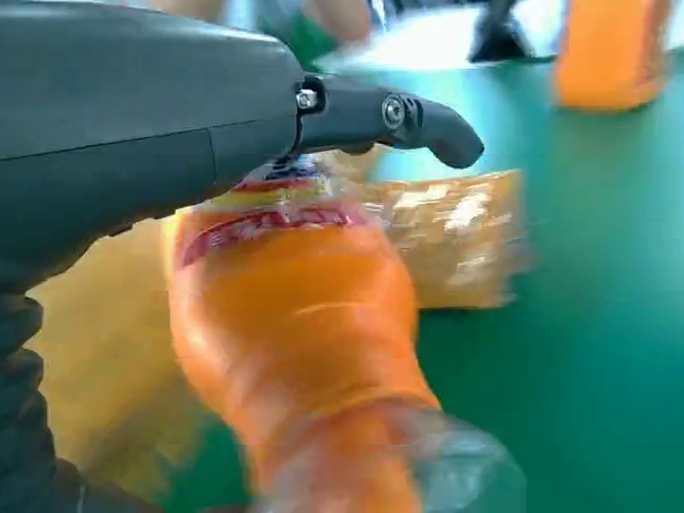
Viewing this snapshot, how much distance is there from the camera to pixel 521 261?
19.7 cm

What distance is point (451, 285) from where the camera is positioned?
182 millimetres

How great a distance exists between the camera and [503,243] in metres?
0.20

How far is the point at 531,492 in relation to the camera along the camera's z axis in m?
0.11
